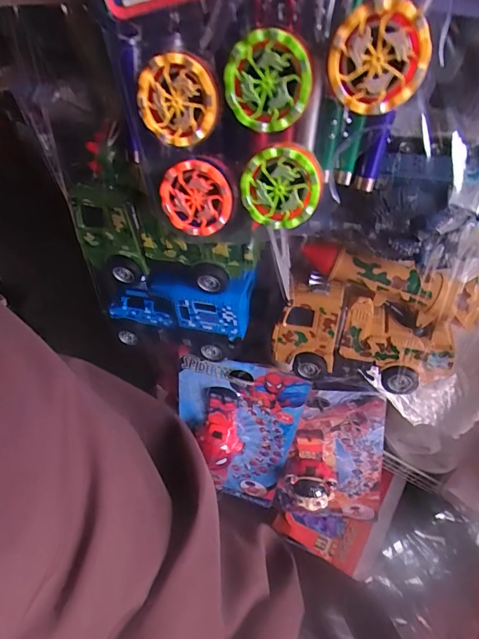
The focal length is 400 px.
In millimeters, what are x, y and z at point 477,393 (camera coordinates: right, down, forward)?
(239, 74, 399)

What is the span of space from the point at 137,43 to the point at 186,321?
0.21 meters

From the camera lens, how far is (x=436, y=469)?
553 millimetres

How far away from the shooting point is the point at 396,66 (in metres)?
0.18

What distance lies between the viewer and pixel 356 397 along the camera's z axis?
41.2cm

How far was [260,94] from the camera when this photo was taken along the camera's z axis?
7.73 inches

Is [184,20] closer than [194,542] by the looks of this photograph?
No

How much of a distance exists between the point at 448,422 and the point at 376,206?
28.1 centimetres

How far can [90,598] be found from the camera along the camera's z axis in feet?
0.49

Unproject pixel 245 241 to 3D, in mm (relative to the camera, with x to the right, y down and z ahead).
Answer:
(4, -57, 291)

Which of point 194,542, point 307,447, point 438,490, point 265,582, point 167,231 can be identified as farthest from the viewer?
point 438,490

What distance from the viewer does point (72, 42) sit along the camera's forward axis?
27.5 centimetres

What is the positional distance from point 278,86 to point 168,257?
0.16 m

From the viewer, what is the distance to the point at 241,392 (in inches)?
16.66

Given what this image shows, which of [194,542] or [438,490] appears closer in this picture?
[194,542]

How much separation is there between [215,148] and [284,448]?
0.35m

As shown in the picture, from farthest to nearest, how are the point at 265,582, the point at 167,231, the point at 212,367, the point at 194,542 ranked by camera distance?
the point at 212,367
the point at 167,231
the point at 265,582
the point at 194,542

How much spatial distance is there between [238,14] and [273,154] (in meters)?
0.07

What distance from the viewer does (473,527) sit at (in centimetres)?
48.6

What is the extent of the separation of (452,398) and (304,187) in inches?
12.39

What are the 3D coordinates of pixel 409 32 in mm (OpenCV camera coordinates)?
(72, -122, 170)

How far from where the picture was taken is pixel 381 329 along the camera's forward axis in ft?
1.06

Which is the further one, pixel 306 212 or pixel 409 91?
pixel 306 212
